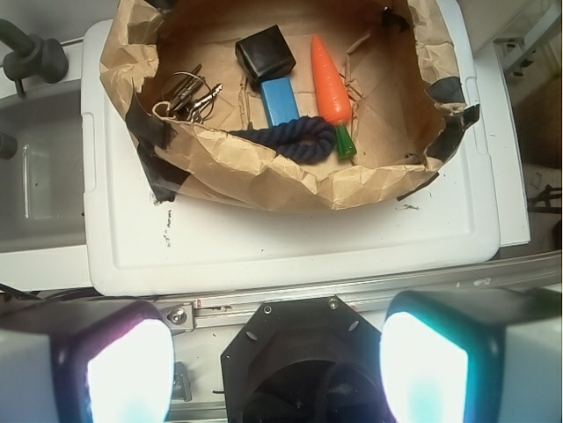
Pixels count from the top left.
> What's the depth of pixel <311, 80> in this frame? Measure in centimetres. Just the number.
28.9
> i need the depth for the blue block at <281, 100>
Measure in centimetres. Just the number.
27.5
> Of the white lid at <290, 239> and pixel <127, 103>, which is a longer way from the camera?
white lid at <290, 239>
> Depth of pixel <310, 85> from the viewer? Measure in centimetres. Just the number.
28.9
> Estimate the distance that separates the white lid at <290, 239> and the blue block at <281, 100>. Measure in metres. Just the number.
0.132
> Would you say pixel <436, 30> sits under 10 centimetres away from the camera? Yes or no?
No.
